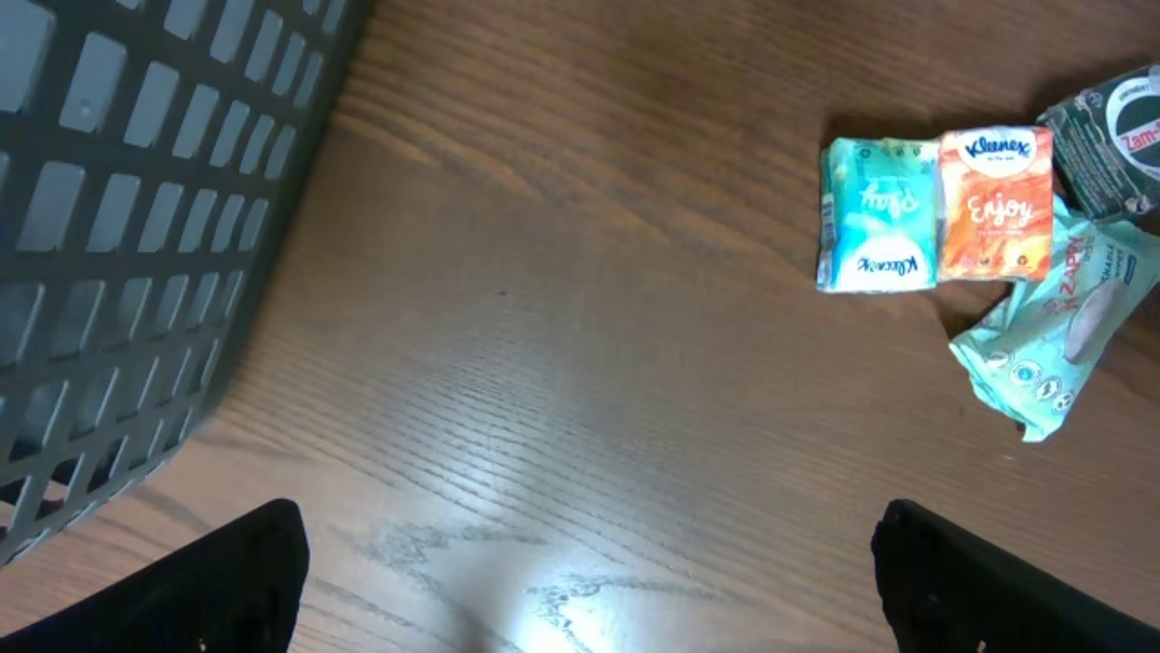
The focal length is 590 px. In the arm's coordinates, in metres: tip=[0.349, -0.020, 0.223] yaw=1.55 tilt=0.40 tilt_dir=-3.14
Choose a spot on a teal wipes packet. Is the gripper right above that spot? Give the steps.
Teal wipes packet: at (1028, 352)
Going straight down, the gripper lands at: (587, 364)
Gap right in the image ~ 0.214 m
Gap up in the image ~ 0.013 m
Image right, in the arm's axes = (cos(yaw), sin(yaw)) = (cos(1.55), sin(1.55)) = (0.021, 1.000)
Image up, in the arm's axes = (-sin(yaw), cos(yaw)) = (-1.000, 0.021)
Move = gap right * image right + gap up * image up = 0.214 * (0.021, 1.000) + 0.013 * (-1.000, 0.021) = (-0.009, 0.214) m
Target = tip + move = (0.349, -0.020) + (-0.009, 0.214) = (0.340, 0.194) m
Distance to move = sqrt((-0.009)**2 + 0.214**2) = 0.214 m
Lined up (within 0.02 m)? 0.214 >= 0.02, so no
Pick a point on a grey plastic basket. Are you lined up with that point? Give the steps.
Grey plastic basket: at (167, 93)
Going straight down, the gripper lands at: (587, 364)
Gap right in the image ~ -0.133 m
Gap up in the image ~ 0.100 m
Image right, in the arm's axes = (cos(yaw), sin(yaw)) = (cos(1.55), sin(1.55)) = (0.021, 1.000)
Image up, in the arm's axes = (-sin(yaw), cos(yaw)) = (-1.000, 0.021)
Move = gap right * image right + gap up * image up = -0.133 * (0.021, 1.000) + 0.100 * (-1.000, 0.021) = (-0.103, -0.131) m
Target = tip + move = (0.349, -0.020) + (-0.103, -0.131) = (0.246, -0.151) m
Distance to move = sqrt((-0.103)**2 + (-0.131)**2) = 0.167 m
Lined up (within 0.02 m)? 0.167 >= 0.02, so no
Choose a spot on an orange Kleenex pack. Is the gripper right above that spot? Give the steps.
Orange Kleenex pack: at (997, 156)
Going straight down, the gripper lands at: (587, 364)
Gap right in the image ~ 0.196 m
Gap up in the image ~ 0.108 m
Image right, in the arm's axes = (cos(yaw), sin(yaw)) = (cos(1.55), sin(1.55)) = (0.021, 1.000)
Image up, in the arm's axes = (-sin(yaw), cos(yaw)) = (-1.000, 0.021)
Move = gap right * image right + gap up * image up = 0.196 * (0.021, 1.000) + 0.108 * (-1.000, 0.021) = (-0.104, 0.198) m
Target = tip + move = (0.349, -0.020) + (-0.104, 0.198) = (0.245, 0.178) m
Distance to move = sqrt((-0.104)**2 + 0.198**2) = 0.224 m
Lined up (within 0.02 m)? 0.224 >= 0.02, so no
